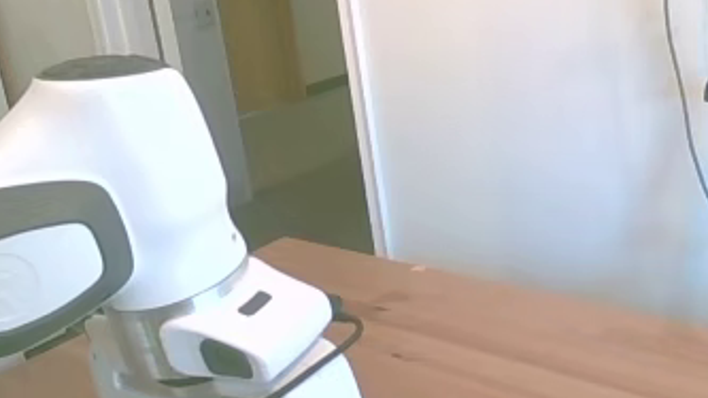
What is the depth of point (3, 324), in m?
0.396
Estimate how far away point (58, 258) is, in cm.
40.3
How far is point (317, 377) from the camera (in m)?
0.462
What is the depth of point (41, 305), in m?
0.403
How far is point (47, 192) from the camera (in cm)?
40.4
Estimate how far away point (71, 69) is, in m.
0.434
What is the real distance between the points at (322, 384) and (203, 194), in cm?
12.4
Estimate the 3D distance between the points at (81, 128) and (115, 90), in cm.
2.5
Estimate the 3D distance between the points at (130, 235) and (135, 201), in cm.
1.8
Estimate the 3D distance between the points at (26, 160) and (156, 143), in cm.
6.2
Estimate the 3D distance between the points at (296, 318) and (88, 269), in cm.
11.4
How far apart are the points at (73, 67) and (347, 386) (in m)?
0.231
